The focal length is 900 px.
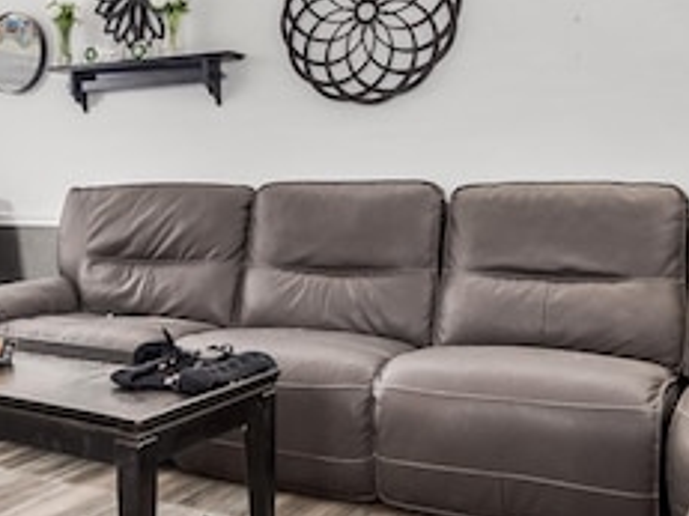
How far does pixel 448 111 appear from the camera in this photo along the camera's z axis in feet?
12.2

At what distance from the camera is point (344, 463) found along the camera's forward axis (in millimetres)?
2901

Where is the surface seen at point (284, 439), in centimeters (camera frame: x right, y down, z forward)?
(-20, 57, 294)

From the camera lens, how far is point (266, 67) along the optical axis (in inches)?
158

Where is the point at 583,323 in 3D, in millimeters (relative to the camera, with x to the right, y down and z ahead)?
(766, 205, 3137)

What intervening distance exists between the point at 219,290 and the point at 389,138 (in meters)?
0.95

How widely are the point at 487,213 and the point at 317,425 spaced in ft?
3.38

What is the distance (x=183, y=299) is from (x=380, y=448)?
4.16 ft

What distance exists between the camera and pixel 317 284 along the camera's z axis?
11.8 ft

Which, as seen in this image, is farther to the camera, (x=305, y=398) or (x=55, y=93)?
(x=55, y=93)

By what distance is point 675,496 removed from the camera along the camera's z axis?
257 centimetres

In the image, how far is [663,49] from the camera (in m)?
3.37

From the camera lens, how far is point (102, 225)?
158 inches

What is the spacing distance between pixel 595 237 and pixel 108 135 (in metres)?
2.42

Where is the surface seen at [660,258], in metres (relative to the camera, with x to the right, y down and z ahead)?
(1.02, -0.01, 3.14)

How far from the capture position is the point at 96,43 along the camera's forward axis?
14.5ft

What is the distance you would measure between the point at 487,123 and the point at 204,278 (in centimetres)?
131

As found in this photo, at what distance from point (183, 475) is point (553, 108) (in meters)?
1.94

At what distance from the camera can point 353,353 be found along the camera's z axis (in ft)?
9.89
